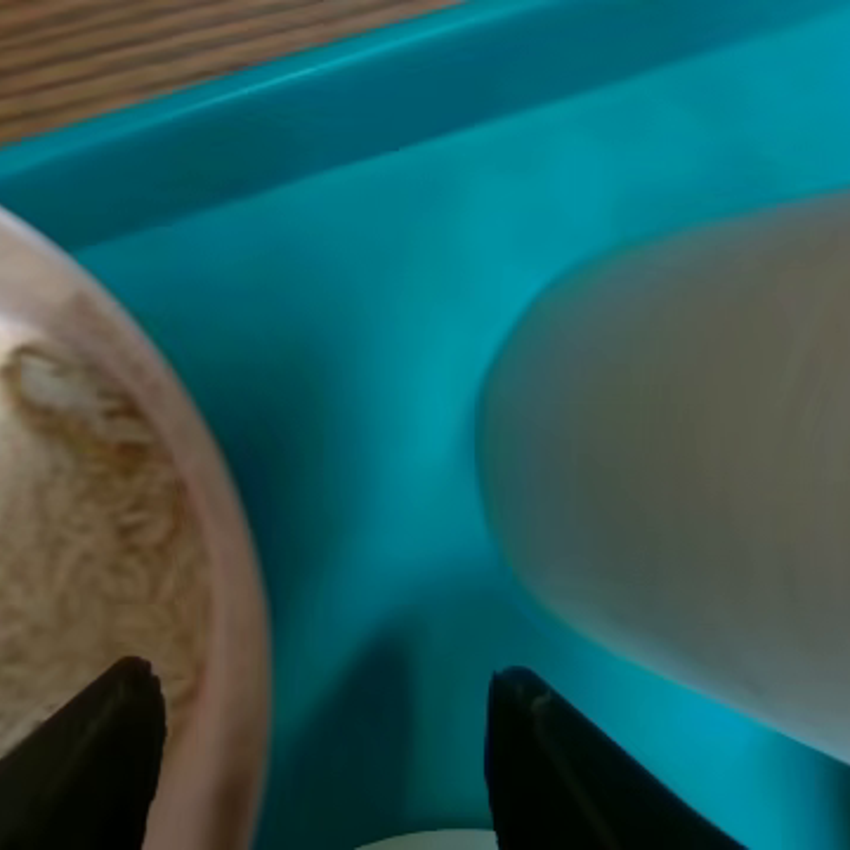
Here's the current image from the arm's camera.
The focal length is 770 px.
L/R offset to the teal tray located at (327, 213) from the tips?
right: 1 mm
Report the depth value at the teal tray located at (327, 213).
around 133 mm
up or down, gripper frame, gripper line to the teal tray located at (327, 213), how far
up: 47 mm
